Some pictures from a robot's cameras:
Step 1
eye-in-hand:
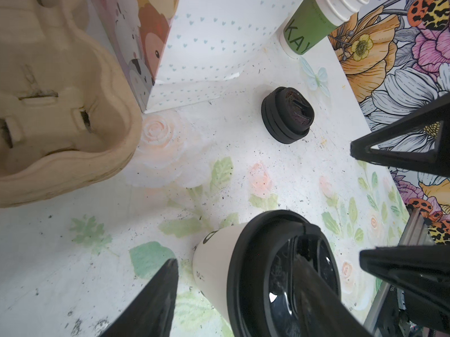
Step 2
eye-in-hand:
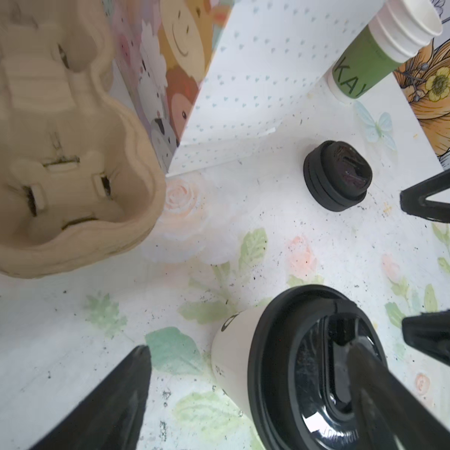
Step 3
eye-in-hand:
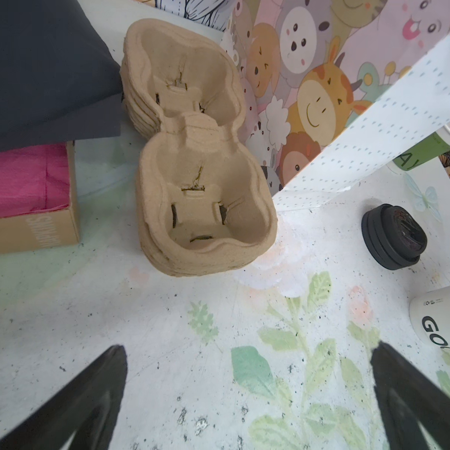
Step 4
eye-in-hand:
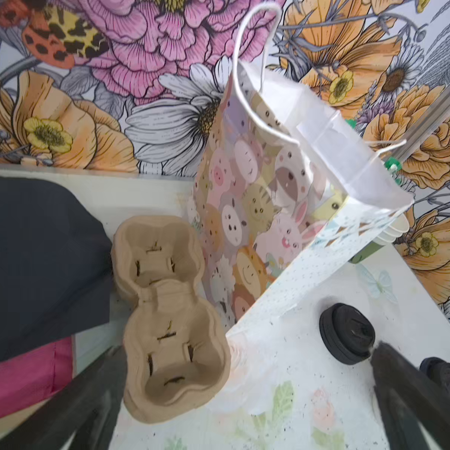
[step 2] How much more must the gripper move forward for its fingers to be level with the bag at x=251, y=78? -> 130 millimetres
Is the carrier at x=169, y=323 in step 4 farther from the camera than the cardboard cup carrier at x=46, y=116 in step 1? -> Yes
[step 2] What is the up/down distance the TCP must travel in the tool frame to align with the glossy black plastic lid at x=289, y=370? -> 25 millimetres down
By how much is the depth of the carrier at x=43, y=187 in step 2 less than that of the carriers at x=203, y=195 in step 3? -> 60 millimetres
